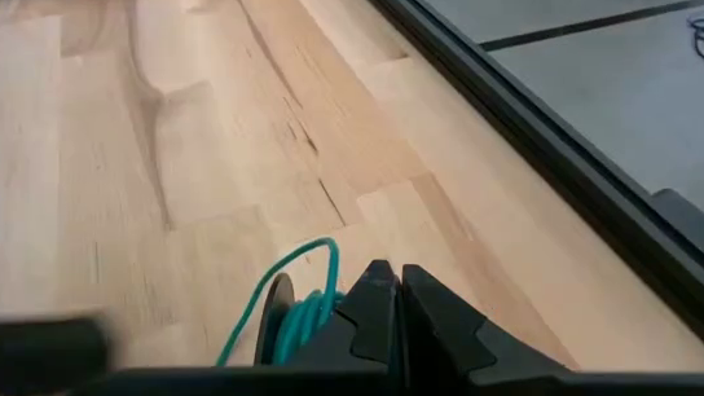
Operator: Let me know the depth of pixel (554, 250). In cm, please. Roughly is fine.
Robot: About 19 centimetres.
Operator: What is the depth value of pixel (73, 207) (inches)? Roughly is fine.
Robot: It's 8 inches away.
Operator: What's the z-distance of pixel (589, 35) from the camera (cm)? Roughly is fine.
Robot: Close to 186 centimetres.
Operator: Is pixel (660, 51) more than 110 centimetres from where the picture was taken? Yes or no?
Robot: Yes
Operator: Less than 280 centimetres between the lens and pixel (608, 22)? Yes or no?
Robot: Yes
